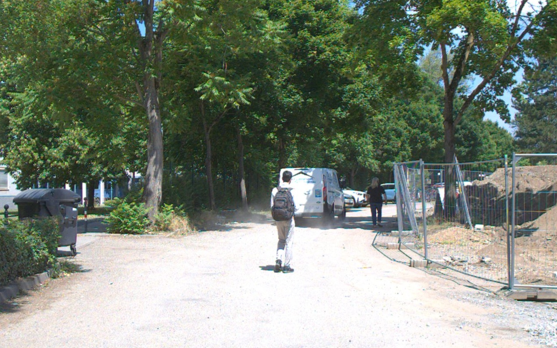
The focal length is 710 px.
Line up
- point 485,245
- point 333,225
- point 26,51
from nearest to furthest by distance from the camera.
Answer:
1. point 26,51
2. point 485,245
3. point 333,225

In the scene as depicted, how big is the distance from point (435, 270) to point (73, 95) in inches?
550

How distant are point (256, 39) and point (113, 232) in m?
7.76

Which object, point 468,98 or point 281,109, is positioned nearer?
point 468,98

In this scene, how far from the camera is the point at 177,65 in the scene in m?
24.6

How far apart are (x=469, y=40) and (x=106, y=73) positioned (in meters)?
11.2

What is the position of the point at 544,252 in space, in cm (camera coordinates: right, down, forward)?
(586, 165, 1598)

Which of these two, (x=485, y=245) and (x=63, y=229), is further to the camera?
(x=485, y=245)

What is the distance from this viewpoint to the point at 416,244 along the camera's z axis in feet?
57.6

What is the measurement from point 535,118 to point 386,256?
71333 mm

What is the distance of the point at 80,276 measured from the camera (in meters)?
11.8

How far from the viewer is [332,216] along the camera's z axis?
2496cm

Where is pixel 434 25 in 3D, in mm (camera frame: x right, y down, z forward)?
(4251, -3875, 19773)

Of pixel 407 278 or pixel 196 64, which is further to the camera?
pixel 196 64

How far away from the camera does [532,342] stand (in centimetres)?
757

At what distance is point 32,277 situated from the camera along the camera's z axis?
1058 centimetres

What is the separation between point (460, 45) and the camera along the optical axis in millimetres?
25861

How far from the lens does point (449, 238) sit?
19.4m

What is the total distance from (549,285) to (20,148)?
28.9 meters

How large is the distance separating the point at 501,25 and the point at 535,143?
212ft

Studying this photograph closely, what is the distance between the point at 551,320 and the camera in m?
8.75

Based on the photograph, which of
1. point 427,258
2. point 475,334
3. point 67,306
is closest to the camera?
point 475,334

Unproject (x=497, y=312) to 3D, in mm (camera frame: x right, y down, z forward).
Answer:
(2825, 1701, 9285)
